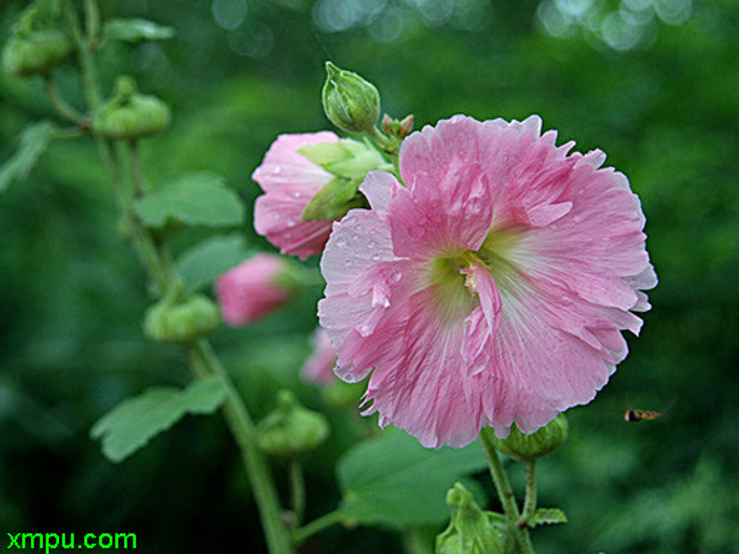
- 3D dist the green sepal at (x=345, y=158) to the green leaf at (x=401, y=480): 7 inches
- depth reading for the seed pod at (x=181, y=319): 18 inches
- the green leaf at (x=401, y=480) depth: 19 inches
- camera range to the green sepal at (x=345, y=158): 14 inches
